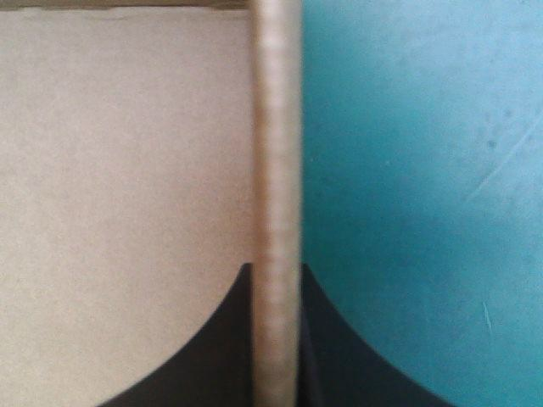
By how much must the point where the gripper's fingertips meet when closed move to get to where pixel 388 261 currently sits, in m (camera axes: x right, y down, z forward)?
(0.039, -0.005, 0.022)

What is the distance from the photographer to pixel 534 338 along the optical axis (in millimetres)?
138

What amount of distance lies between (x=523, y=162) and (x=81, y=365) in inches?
7.20

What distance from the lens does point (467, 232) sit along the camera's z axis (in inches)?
5.40

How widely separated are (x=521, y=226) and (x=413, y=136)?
0.04 meters

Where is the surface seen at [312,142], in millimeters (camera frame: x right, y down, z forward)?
(14, -14, 143)

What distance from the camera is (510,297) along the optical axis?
0.452ft

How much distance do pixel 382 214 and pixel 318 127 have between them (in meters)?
0.04

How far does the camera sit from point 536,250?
0.13 meters

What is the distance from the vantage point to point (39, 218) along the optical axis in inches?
6.56

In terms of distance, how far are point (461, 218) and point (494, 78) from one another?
44mm

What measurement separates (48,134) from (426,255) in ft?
0.47

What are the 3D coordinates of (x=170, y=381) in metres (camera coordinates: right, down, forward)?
(-0.015, 0.030, 0.065)

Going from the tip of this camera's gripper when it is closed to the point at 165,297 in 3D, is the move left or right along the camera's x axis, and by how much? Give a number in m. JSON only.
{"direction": "left", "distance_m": 0.042}

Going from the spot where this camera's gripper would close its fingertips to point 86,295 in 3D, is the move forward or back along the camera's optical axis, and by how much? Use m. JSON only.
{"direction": "forward", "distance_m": 0.047}

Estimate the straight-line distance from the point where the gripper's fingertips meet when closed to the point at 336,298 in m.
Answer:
0.04

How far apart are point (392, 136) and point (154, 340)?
118 millimetres

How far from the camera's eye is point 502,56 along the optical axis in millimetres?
124

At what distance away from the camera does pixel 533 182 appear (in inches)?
5.07

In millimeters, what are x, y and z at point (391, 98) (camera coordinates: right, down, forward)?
(39, -27, 135)

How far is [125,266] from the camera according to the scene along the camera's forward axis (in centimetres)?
16.2

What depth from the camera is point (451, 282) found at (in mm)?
141
